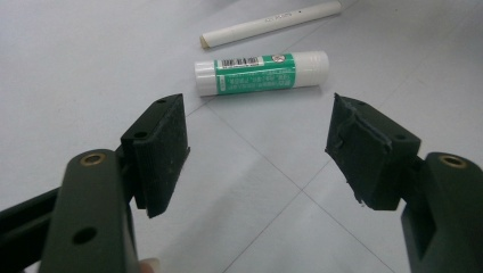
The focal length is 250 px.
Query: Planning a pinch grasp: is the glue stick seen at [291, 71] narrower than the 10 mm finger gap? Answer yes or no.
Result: no
